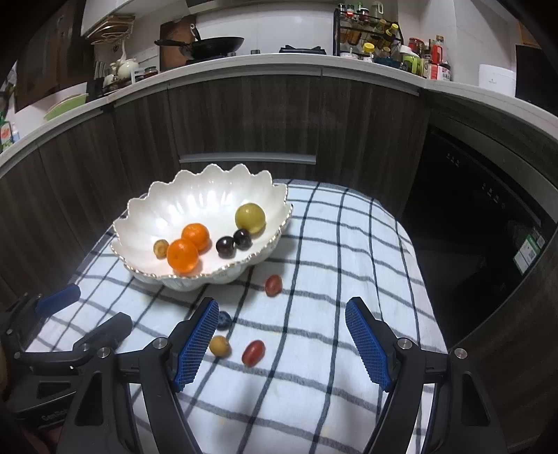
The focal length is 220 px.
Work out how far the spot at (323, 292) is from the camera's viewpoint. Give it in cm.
26.1 cm from the camera.
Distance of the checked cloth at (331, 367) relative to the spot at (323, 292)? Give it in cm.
Roughly 9.7 cm in a straight line.
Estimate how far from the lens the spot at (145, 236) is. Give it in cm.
Roughly 31.1 cm.
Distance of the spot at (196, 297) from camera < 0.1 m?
no
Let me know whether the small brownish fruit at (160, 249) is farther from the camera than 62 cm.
no
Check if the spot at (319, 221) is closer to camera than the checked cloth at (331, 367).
no
